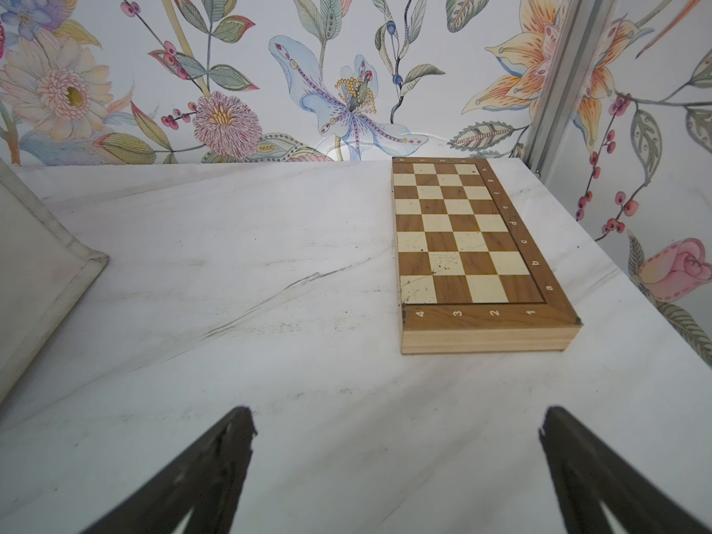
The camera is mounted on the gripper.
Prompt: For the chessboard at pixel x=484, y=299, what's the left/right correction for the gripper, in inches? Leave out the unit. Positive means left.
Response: -2.4

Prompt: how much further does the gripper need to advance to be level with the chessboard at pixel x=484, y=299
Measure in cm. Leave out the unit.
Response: 11.7

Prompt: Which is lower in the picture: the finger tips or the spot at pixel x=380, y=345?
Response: the finger tips

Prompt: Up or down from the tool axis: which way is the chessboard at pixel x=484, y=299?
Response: down

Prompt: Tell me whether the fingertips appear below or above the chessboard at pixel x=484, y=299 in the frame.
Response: below

